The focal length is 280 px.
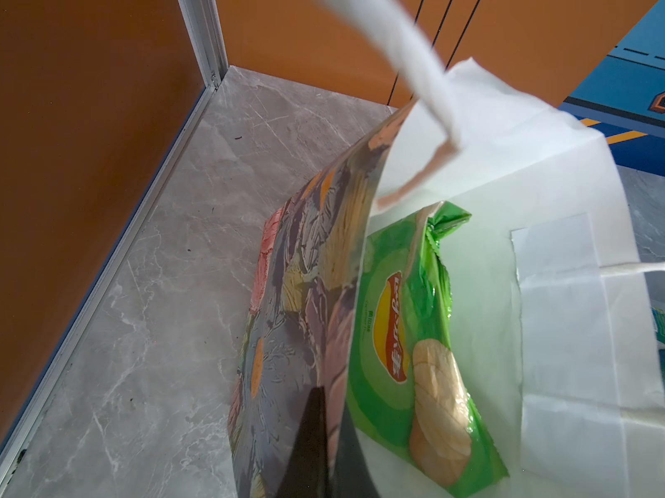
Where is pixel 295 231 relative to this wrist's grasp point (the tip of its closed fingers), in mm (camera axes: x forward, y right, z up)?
(46, -18, 57)

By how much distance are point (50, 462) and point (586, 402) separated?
1.508 ft

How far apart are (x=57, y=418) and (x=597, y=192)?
0.50 meters

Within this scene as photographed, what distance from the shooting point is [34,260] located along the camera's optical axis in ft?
0.95

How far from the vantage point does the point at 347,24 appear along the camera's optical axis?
43.7 centimetres

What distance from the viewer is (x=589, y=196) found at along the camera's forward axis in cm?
17.6

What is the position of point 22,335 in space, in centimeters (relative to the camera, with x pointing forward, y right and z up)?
(29.3, -32.9, -8.6)

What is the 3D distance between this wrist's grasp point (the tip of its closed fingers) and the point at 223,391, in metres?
0.27

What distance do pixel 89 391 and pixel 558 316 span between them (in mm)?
441

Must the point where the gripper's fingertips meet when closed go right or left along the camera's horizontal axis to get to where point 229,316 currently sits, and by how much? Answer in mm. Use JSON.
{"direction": "left", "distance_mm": 126}

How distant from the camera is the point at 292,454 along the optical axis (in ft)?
0.22

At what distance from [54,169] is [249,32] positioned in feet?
1.19

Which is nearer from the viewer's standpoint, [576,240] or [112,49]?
[576,240]

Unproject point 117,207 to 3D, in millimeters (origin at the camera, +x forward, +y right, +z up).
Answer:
(379, -295, 54)

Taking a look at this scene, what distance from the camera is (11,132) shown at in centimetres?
24.4

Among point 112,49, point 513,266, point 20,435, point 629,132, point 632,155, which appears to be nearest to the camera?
point 513,266

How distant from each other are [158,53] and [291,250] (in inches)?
16.99

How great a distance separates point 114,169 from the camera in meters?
0.36

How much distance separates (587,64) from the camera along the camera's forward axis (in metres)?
0.42

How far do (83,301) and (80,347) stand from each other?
6.6cm

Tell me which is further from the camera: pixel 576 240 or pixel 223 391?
pixel 223 391

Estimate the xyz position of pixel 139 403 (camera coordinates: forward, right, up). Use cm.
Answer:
(30.0, -20.8, -15.6)

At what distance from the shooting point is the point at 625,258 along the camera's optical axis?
0.17 metres

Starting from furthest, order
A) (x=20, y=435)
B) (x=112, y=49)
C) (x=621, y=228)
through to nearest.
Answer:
(x=112, y=49) → (x=20, y=435) → (x=621, y=228)

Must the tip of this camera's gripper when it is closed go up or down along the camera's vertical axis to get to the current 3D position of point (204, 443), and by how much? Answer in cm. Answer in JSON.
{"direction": "down", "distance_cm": 14.2}

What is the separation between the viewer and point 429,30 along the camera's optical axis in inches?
16.58

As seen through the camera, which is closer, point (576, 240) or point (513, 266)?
point (576, 240)
